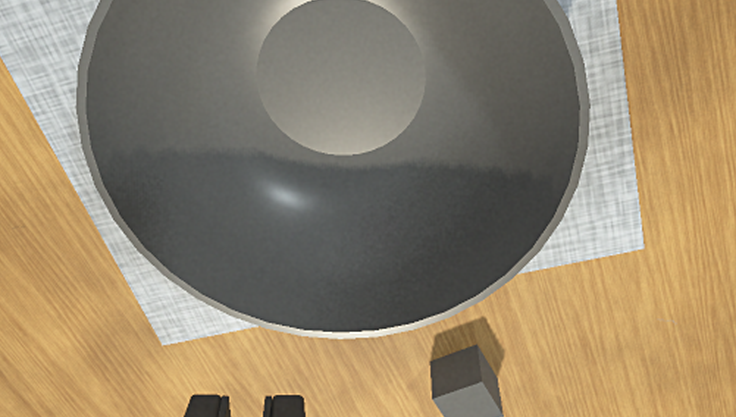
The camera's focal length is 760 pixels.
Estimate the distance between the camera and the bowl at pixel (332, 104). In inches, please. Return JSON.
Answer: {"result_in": 11.4}
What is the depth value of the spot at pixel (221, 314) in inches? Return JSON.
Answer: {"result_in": 13.8}
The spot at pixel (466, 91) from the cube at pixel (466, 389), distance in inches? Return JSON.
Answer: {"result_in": 5.4}
